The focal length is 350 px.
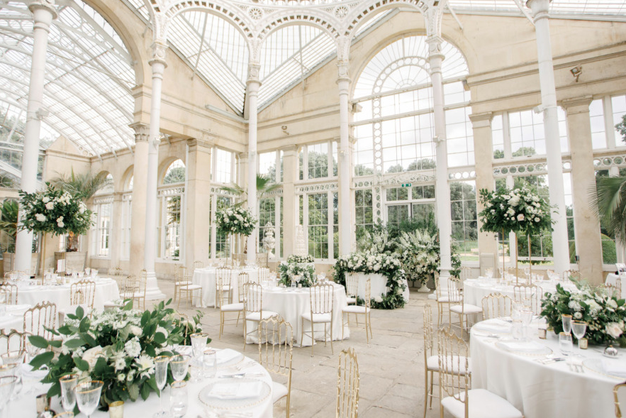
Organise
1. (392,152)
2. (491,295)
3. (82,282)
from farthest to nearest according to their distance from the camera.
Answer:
(392,152)
(82,282)
(491,295)

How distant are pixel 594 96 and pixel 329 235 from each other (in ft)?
29.0

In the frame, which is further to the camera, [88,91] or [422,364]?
[88,91]

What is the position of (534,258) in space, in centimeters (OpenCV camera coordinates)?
(627, 141, 1013)

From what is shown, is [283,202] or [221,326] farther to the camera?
[283,202]

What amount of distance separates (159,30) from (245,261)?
25.2 ft

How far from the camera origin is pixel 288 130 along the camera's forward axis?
14.5m

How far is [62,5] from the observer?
35.0 feet

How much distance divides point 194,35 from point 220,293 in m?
9.71

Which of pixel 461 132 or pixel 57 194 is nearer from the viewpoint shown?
pixel 57 194

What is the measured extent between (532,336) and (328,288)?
3.01m

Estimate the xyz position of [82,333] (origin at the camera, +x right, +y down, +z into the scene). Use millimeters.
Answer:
(-1202, 650, 1844)

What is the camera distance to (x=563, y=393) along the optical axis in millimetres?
2320

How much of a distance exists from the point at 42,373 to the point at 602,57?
42.3 ft

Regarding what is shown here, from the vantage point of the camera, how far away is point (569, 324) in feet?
9.42

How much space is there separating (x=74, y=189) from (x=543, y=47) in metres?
18.3

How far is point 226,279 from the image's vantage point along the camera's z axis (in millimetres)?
8925

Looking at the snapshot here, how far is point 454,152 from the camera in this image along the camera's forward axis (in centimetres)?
1143

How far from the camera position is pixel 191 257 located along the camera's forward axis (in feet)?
41.9

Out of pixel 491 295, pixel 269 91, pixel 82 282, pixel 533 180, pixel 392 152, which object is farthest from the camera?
pixel 269 91

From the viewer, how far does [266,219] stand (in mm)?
14862

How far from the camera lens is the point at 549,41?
7.26 metres

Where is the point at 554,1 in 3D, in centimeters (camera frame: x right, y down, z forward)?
(674, -580, 991)
